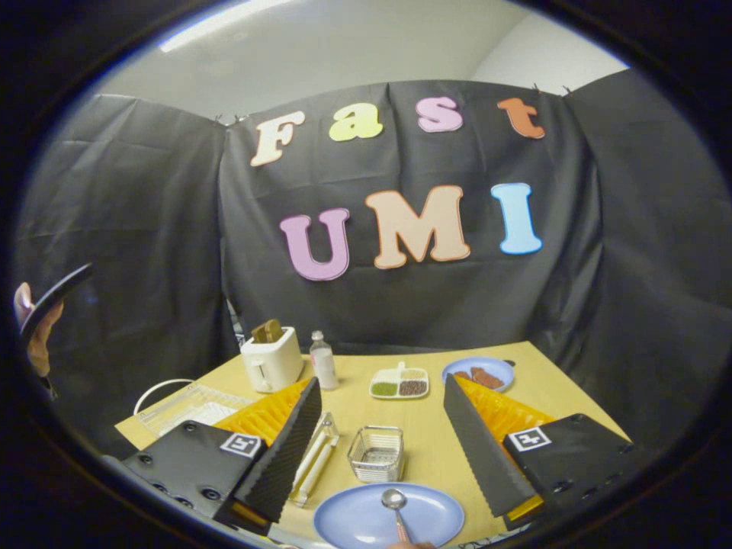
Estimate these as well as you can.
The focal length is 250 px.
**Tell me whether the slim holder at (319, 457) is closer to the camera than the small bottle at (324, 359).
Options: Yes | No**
Yes

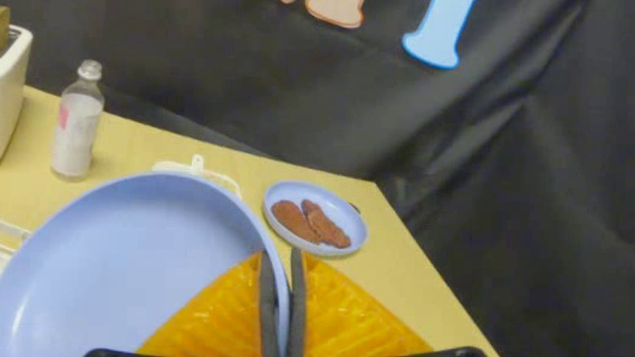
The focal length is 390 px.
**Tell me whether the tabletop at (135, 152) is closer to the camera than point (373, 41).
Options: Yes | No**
Yes

